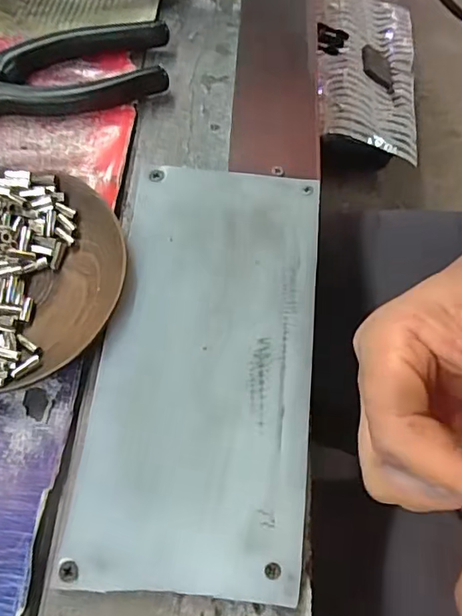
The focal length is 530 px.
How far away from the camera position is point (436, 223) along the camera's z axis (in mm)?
424

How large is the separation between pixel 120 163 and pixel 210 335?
0.114m

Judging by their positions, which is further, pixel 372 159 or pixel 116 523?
pixel 372 159

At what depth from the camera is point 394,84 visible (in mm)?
1099

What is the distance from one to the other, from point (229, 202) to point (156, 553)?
16.8 cm

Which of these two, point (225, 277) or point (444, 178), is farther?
point (444, 178)

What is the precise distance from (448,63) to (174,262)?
1.177 meters

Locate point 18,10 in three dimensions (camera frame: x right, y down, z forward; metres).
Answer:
(-0.138, -0.193, 0.336)

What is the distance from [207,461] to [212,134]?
183 mm

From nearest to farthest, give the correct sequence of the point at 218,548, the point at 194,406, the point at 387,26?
the point at 218,548 → the point at 194,406 → the point at 387,26

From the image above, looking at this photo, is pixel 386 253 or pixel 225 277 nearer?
pixel 225 277

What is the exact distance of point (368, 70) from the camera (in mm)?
1085

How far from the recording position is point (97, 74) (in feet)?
1.054

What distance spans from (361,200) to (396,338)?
36.30 inches

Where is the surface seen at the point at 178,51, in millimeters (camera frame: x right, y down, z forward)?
(-33, -161, 329)

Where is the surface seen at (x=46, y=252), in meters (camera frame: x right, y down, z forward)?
(-0.091, -0.027, 0.256)

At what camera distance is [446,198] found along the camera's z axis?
1142 mm

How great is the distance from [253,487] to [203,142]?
188 millimetres

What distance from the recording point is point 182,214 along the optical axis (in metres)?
0.270

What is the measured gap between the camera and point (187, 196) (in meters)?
0.276

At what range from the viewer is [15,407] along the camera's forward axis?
231 millimetres

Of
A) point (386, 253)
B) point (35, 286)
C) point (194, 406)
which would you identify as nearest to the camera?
point (194, 406)

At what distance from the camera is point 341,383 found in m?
0.445
